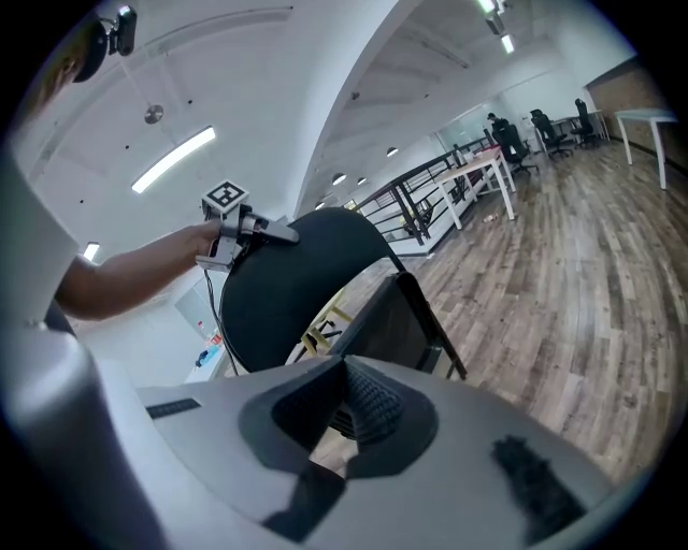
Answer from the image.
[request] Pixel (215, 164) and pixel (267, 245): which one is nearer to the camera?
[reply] pixel (267, 245)
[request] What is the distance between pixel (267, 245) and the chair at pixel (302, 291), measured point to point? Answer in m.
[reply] 0.112
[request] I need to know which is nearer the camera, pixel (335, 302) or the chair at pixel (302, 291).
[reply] chair at pixel (302, 291)
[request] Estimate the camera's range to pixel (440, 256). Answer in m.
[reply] 1.716
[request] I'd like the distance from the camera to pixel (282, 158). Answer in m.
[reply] 3.182
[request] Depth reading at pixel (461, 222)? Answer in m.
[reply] 2.036
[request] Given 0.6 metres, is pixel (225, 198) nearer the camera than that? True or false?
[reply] true
